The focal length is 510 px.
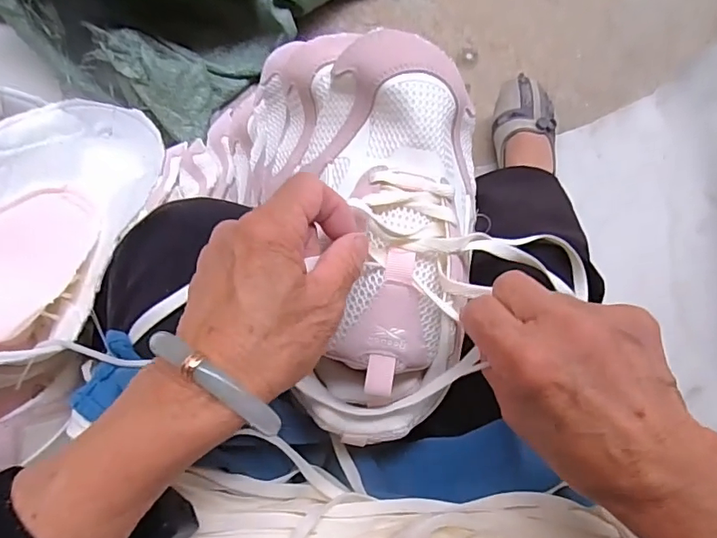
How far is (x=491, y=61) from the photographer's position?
0.808 metres

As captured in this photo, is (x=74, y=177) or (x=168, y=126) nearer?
(x=74, y=177)

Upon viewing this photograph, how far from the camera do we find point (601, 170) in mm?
770

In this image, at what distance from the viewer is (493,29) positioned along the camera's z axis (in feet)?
2.682

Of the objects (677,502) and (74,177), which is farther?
(74,177)

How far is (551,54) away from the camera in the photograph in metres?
0.815

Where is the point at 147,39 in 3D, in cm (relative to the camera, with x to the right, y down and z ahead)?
(-27.1, -29.3, 68.6)

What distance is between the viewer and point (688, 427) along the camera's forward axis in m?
0.198

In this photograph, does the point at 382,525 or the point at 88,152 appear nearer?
the point at 382,525

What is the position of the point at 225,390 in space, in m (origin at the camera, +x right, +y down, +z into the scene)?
(-0.051, 0.047, 0.193)

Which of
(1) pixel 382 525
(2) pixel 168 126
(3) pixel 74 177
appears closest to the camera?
(1) pixel 382 525

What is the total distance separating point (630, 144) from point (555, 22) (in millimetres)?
230

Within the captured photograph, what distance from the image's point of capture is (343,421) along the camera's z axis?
0.294 metres

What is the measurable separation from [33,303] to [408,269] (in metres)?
0.277

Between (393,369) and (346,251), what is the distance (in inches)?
3.09

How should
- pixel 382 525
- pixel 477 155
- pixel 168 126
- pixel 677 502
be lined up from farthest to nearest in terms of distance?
pixel 477 155 → pixel 168 126 → pixel 382 525 → pixel 677 502

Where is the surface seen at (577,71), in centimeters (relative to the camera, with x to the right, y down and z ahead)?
(35.0, -31.2, 81.7)

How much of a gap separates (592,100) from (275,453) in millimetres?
763

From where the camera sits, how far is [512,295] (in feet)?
0.745

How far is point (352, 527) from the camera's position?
0.923 feet

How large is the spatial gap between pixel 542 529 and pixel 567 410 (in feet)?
0.394

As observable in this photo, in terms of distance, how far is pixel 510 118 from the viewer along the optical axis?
2.328 ft

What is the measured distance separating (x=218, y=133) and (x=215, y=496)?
407 mm
